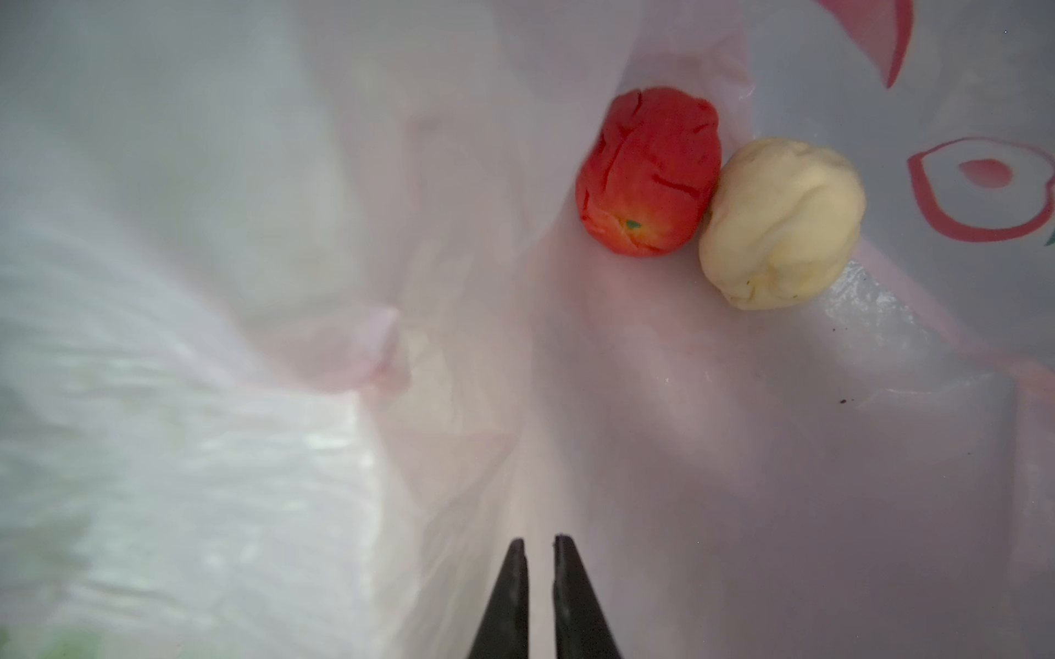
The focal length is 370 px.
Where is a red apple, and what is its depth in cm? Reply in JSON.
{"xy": [646, 182], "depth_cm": 18.0}
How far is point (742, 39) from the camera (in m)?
0.257
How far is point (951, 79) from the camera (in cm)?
26.2
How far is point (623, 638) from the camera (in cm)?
17.6
